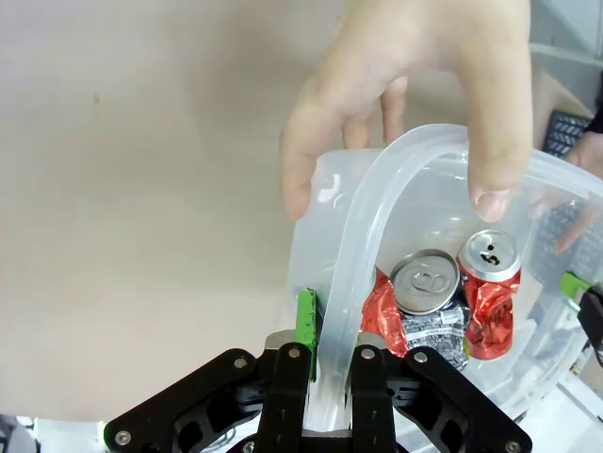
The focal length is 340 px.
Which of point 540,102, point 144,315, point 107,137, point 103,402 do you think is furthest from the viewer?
point 540,102

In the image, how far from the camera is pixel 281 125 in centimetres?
29.9

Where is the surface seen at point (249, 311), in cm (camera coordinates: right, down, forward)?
(-6.0, 9.2, 38.0)

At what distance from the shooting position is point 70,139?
0.766 feet

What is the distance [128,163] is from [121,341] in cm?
20.4

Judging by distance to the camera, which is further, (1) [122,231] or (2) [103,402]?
(2) [103,402]

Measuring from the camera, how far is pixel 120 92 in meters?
0.235

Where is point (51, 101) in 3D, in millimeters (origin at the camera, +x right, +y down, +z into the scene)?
(-206, -107, 213)

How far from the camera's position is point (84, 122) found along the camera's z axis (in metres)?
0.233

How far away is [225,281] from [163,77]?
0.210 metres

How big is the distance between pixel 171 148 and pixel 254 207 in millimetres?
97

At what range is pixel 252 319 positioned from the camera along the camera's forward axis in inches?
15.28

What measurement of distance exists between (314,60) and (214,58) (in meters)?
0.089

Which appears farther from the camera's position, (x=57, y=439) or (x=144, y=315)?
(x=57, y=439)

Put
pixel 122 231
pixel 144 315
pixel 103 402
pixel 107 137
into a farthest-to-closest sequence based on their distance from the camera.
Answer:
pixel 103 402 > pixel 144 315 > pixel 122 231 > pixel 107 137

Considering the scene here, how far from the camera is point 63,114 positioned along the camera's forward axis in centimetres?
22.2

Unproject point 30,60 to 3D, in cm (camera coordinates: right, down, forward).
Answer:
(-22.2, -13.9, 18.9)

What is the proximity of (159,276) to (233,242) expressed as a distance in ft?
0.271

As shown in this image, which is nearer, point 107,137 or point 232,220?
point 107,137

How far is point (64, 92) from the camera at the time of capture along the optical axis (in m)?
0.215

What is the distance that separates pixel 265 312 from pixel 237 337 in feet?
0.154

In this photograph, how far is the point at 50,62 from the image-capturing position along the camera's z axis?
198mm

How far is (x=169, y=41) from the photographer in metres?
0.232
